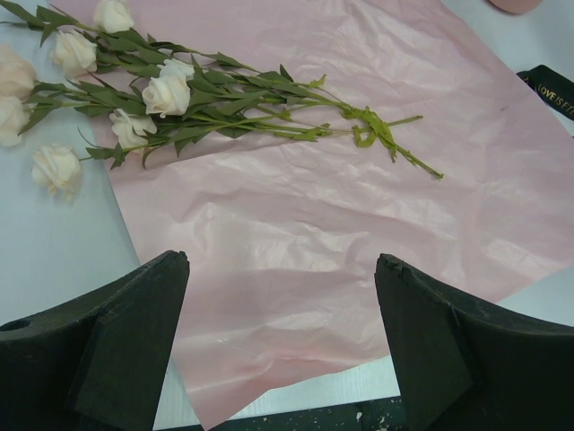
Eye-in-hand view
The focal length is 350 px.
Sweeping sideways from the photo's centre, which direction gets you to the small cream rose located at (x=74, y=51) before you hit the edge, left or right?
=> left
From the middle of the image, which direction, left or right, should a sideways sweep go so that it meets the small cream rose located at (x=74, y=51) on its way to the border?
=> left
